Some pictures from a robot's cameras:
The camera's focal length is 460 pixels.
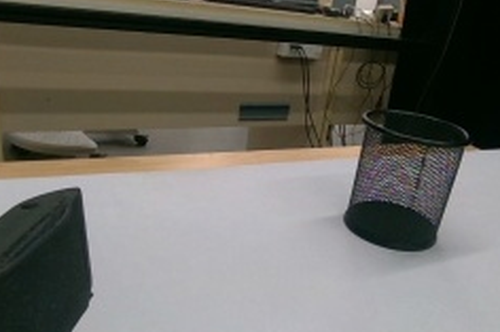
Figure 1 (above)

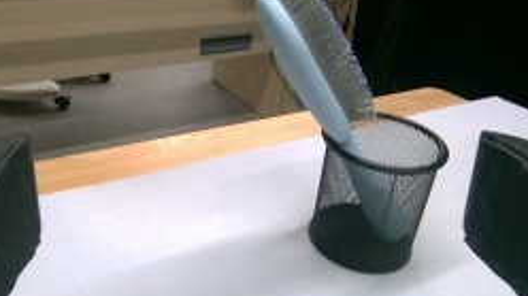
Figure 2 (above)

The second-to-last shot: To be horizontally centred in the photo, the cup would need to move left.
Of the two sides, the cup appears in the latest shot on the right.
